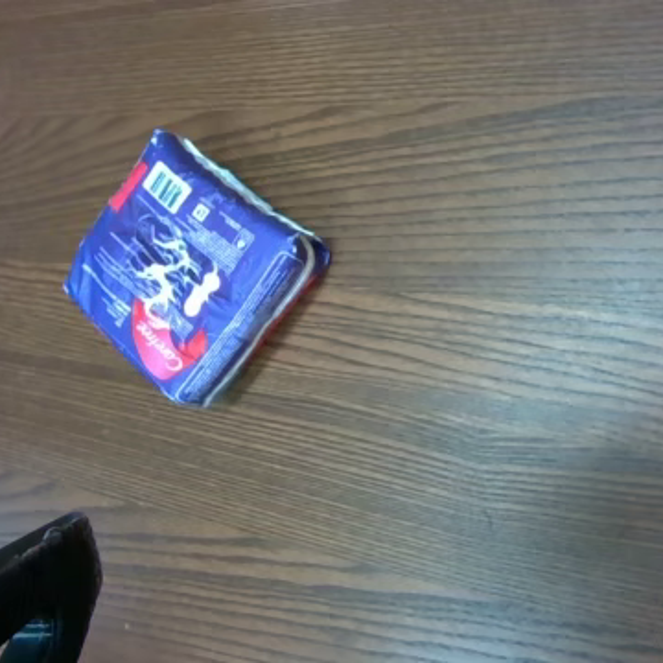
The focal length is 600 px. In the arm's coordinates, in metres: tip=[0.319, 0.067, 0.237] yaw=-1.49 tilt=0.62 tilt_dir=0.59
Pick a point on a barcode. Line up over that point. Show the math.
Barcode: pixel (170, 190)
Where the gripper would land: (532, 437)
Offset right in the picture ≈ -0.203 m
Offset up in the picture ≈ 0.142 m
Picture right, in the arm's axes = (cos(yaw), sin(yaw)) = (cos(-1.49), sin(-1.49)) = (0.081, -0.997)
Picture up, in the arm's axes = (-sin(yaw), cos(yaw)) = (0.997, 0.081)
Move = offset right × picture right + offset up × picture up = -0.203 × (0.081, -0.997) + 0.142 × (0.997, 0.081) = (0.125, 0.214) m
Target = tip + move = (0.319, 0.067) + (0.125, 0.214) = (0.444, 0.281) m
Length of the move = √(0.125² + 0.214²) = 0.248 m
Lined up before the move (within 0.02 m)? 0.248 ≥ 0.02, so no
